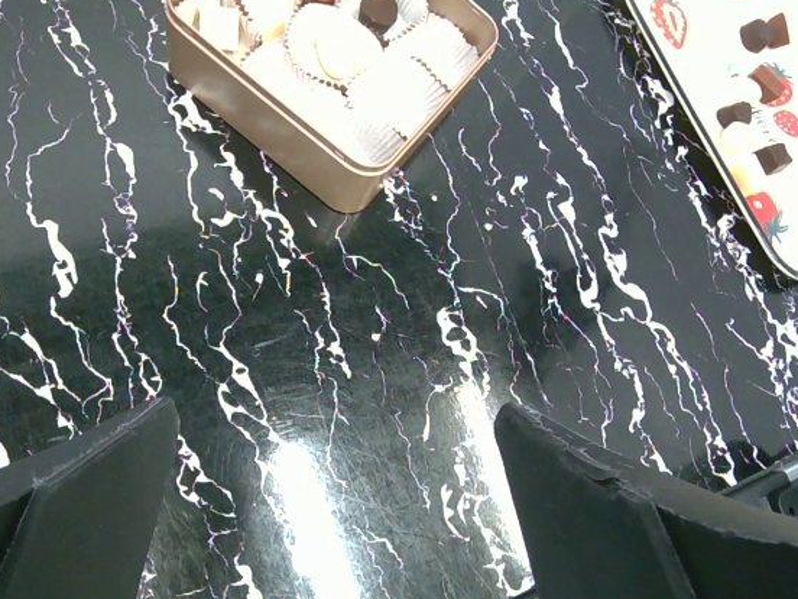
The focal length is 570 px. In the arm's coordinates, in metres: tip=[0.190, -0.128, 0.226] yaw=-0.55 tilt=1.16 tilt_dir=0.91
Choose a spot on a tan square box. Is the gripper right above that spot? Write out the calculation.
Tan square box: at (271, 130)
Where the gripper would land: (250, 470)
Error right in the picture ≈ -0.004 m
Error up in the picture ≈ 0.223 m
Picture right, in the arm's axes = (cos(yaw), sin(yaw)) = (cos(-0.55), sin(-0.55)) = (0.853, -0.523)
Picture up, in the arm's axes = (-sin(yaw), cos(yaw)) = (0.523, 0.853)
Move = error right × picture right + error up × picture up = -0.004 × (0.853, -0.523) + 0.223 × (0.523, 0.853) = (0.113, 0.192) m
Goal = tip + move = (0.190, -0.128) + (0.113, 0.192) = (0.303, 0.064) m
Length of the move = √(0.113² + 0.192²) = 0.223 m
Lined up (within 0.02 m)? 0.223 ≥ 0.02, so no
